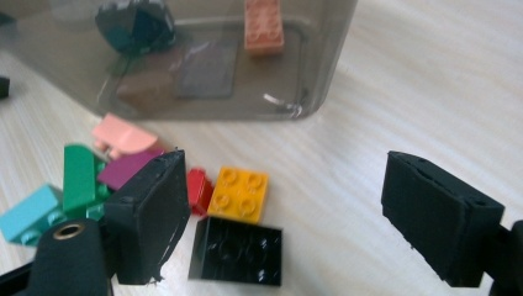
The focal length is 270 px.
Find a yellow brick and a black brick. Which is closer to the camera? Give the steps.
Yellow brick: at (239, 195), depth ≈ 16.3 cm
Black brick: at (238, 252), depth ≈ 14.3 cm
Compare the depths: 14.3 < 16.3
Closer: black brick
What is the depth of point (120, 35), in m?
0.24
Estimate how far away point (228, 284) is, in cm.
15.7
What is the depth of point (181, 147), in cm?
20.7
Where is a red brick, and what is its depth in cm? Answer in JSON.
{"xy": [199, 189], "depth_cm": 15.6}
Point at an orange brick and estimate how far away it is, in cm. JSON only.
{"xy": [263, 25], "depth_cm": 23.2}
